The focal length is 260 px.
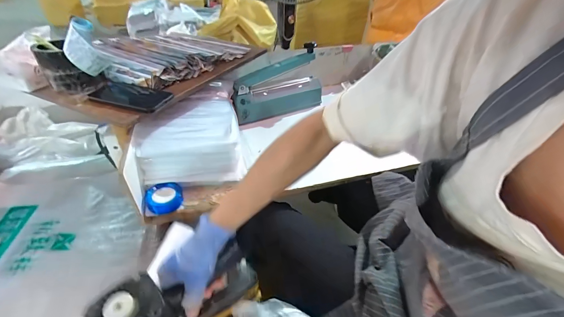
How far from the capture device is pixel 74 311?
1.685ft

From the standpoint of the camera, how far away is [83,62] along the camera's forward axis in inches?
21.89

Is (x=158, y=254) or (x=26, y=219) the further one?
(x=26, y=219)

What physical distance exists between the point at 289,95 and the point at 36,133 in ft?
3.534

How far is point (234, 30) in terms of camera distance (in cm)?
190.2

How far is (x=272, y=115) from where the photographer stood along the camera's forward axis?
0.805 metres

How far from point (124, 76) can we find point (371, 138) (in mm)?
593

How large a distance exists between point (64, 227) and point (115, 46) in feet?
1.657

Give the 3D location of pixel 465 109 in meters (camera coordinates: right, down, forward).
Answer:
(0.153, -0.041, 0.216)

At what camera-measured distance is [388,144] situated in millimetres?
282

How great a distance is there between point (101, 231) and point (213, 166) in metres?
0.353

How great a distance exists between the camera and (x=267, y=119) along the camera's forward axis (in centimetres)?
80.1

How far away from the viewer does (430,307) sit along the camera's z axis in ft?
0.991

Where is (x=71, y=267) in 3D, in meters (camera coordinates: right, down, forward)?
(-0.460, 0.239, 0.568)

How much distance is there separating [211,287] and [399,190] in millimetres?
423

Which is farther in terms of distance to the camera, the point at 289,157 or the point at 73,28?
the point at 73,28

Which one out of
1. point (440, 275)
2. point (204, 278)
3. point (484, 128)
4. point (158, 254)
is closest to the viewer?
point (484, 128)

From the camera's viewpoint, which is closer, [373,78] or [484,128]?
[484,128]

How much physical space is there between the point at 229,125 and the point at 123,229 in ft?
1.232

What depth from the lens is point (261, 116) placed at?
0.789 m

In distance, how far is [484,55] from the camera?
185 millimetres

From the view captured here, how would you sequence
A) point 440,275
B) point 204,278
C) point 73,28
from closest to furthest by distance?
point 440,275 < point 204,278 < point 73,28

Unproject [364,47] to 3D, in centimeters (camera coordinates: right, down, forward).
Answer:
(31.6, -42.4, 99.3)
